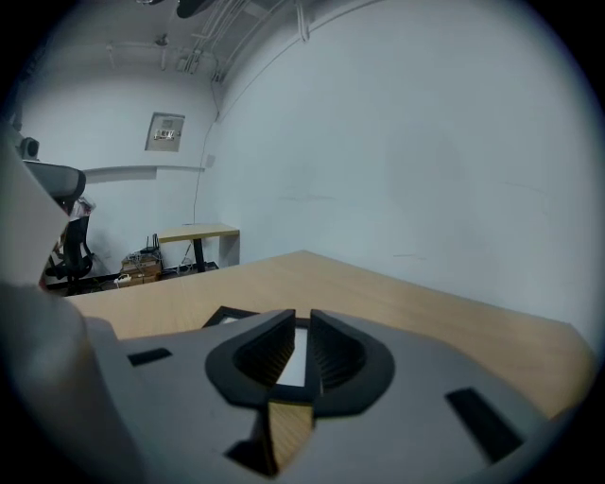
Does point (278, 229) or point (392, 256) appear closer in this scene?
point (392, 256)

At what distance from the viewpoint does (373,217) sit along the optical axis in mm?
356

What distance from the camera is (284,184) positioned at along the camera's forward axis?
581 millimetres

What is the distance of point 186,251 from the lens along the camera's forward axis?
1411 mm

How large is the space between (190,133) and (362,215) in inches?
77.22

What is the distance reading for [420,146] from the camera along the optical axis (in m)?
0.242

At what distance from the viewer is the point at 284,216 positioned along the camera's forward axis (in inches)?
23.99

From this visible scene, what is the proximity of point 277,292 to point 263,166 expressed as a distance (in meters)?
0.648

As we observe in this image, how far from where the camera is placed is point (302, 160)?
0.493 metres

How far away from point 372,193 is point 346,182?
0.286 ft

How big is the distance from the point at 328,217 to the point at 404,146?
0.969ft

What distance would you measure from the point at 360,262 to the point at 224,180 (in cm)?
121.2

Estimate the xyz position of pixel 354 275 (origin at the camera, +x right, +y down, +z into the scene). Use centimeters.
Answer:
(13.4, 8.8, 35.6)

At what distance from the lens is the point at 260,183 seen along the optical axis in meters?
0.703

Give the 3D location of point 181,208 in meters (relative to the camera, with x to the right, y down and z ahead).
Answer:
(-1.379, -0.378, 1.290)

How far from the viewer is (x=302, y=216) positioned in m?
0.538

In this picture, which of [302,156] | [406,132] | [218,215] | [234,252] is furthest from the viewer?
[218,215]

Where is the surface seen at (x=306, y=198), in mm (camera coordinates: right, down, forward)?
(11, -157, 508)

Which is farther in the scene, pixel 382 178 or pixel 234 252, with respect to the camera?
pixel 234 252

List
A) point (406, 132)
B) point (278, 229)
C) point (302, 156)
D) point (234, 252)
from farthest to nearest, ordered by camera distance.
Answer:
point (234, 252) → point (278, 229) → point (302, 156) → point (406, 132)

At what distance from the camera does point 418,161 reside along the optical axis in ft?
0.833

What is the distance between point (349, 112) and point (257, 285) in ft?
1.787

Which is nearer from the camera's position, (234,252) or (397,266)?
(397,266)
